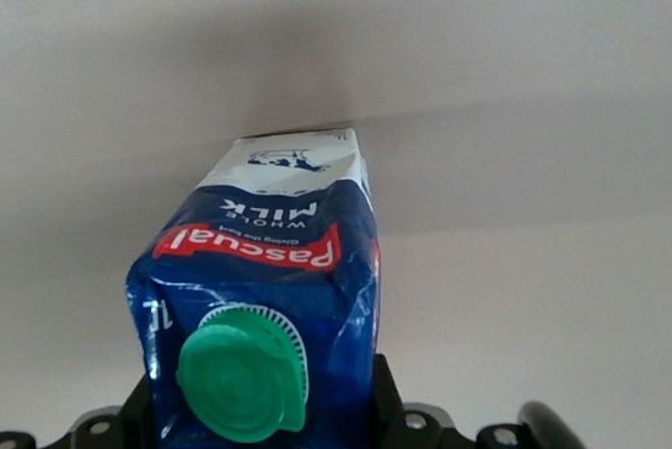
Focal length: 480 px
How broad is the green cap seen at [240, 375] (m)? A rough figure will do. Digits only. 0.03
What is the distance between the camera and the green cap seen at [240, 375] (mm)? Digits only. 115
